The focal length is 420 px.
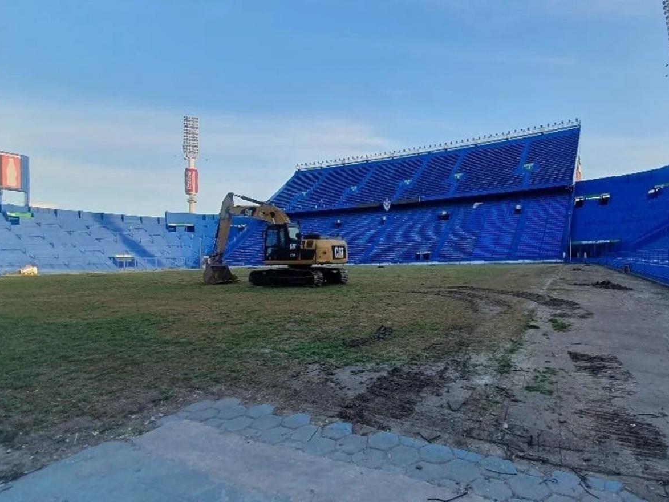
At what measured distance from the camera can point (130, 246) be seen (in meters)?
52.0

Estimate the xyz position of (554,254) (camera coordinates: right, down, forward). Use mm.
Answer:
(20980, 294, 39881)

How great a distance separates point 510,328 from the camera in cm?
799

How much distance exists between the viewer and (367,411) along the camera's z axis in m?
4.11

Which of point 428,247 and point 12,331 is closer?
point 12,331

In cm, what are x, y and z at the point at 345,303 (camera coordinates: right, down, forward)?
(33, 148, 1199)

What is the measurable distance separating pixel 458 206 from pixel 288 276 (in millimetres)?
37366

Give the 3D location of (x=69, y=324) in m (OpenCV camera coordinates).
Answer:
(-5.66, 1.56, 9.08)

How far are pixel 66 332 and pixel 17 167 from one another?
50476mm

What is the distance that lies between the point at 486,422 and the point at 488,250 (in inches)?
1642

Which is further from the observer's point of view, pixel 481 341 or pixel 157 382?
pixel 481 341

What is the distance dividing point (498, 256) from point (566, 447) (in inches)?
1617

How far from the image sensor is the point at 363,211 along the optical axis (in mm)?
57796

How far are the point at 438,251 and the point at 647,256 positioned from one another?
24.6 m

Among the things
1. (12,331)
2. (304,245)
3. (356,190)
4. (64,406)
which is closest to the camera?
(64,406)

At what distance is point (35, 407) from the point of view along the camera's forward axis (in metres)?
4.39

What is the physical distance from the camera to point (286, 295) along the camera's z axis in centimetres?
1460

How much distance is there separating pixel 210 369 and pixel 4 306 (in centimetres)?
1109

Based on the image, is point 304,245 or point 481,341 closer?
point 481,341

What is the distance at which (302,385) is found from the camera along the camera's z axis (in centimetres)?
491

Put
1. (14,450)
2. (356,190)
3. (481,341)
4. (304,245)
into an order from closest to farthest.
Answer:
(14,450) → (481,341) → (304,245) → (356,190)

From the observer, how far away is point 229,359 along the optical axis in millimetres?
6021

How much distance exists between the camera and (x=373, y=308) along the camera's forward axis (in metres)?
10.8
